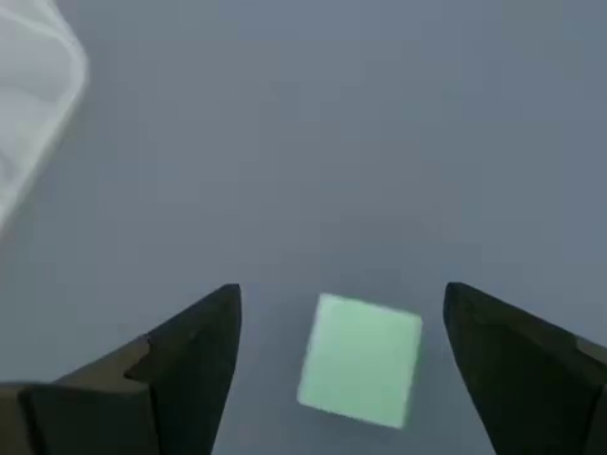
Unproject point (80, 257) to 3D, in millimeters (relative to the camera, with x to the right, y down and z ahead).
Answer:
(-81, 11, 148)

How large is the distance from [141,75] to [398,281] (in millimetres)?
127

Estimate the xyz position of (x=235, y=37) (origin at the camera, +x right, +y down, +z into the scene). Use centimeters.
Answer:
(-2.7, -7.6, 16.3)

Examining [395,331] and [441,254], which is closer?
[395,331]

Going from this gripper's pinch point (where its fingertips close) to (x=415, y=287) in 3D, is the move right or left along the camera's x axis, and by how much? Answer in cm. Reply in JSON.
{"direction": "right", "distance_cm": 2.9}

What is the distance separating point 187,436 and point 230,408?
0.231 feet

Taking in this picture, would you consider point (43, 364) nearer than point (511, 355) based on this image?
No

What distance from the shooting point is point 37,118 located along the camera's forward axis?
15.6cm

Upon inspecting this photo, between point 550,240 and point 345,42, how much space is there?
10.6 cm

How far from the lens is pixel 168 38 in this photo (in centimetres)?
16.4

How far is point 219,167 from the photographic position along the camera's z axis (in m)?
0.153

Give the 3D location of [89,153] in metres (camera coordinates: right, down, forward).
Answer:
(-0.082, -0.028, 0.155)

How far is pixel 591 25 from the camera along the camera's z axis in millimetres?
159

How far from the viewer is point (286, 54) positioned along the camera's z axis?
16.1cm

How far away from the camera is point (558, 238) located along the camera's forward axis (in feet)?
0.470

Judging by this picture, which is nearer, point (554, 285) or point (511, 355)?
point (511, 355)

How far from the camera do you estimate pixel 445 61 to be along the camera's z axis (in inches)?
6.23

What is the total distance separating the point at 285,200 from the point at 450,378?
8.3 centimetres

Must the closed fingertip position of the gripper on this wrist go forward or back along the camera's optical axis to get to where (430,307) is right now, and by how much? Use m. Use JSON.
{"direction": "forward", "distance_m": 0.031}

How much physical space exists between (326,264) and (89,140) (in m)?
0.103

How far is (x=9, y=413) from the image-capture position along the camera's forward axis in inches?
1.36

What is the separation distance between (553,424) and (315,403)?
57 mm

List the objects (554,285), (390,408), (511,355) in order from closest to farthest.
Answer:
(511,355) → (390,408) → (554,285)

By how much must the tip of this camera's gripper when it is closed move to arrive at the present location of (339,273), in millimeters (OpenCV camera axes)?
(3, -3, 34)

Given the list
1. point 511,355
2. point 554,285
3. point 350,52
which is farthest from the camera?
point 350,52

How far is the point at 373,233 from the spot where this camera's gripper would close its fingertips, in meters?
0.043

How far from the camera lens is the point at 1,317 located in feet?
0.472
